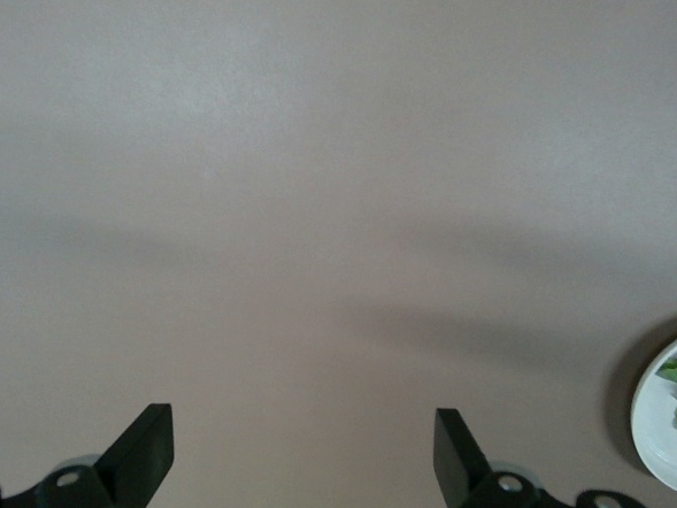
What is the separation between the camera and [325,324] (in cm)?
45.0

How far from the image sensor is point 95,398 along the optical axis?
48.0 cm

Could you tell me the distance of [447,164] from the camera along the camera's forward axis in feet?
1.342

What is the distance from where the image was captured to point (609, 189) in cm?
40.9

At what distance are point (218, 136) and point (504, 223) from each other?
278 millimetres

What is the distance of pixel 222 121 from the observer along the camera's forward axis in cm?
40.9

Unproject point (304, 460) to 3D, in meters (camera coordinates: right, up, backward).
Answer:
(-0.038, -0.228, -0.486)

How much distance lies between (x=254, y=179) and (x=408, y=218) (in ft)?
0.491

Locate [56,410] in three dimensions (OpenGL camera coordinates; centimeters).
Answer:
(-31.5, -17.6, -48.7)

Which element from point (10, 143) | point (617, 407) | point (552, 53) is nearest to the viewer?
point (552, 53)

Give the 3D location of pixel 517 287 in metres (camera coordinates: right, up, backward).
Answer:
(0.174, -0.033, -0.433)

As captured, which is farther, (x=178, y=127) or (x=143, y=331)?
(x=143, y=331)

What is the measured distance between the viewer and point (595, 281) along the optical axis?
0.429 metres

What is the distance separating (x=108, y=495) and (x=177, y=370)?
0.387 m

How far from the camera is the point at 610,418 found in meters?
0.460

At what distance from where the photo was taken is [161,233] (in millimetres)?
436

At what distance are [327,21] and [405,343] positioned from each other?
0.309 meters

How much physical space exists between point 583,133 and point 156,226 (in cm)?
40.6

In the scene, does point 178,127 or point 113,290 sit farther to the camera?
point 113,290

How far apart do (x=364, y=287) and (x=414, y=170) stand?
0.398ft

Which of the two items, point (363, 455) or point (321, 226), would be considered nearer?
point (321, 226)

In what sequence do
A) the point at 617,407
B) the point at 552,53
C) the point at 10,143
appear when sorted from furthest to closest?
the point at 617,407 > the point at 10,143 > the point at 552,53

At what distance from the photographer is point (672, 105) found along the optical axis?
39.1 centimetres
